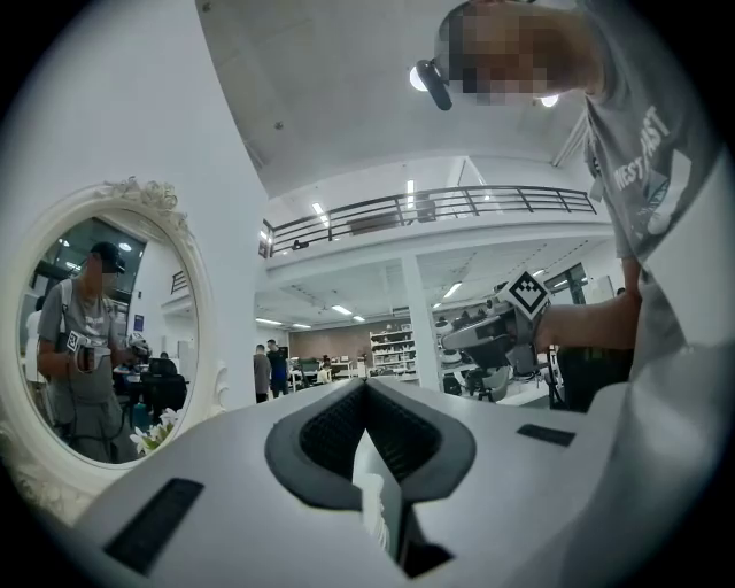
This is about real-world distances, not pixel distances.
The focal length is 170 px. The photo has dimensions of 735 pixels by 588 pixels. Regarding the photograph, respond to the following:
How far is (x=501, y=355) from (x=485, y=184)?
418.2 centimetres

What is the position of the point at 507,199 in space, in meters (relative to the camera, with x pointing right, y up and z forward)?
(2.772, 1.864, 2.564)

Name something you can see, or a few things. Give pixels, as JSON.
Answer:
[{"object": "oval mirror", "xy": [99, 334]}]

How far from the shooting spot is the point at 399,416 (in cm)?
7.4

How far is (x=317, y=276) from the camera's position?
283.7 centimetres

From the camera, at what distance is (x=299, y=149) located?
3.114 m

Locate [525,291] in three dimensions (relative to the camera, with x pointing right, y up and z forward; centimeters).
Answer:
(25.3, 0.6, 21.6)

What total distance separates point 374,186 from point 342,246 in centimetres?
263.7

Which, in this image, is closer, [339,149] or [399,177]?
[339,149]

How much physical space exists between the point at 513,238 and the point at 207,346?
11.678 feet

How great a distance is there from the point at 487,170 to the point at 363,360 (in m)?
5.865

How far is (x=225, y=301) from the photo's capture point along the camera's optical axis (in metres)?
0.480

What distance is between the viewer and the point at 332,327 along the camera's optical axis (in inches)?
201.19

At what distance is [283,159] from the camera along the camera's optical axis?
3239mm

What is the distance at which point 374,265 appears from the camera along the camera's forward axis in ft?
8.907

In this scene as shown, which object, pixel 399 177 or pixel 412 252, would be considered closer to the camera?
pixel 412 252

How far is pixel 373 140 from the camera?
117.22 inches

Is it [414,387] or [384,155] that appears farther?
[384,155]
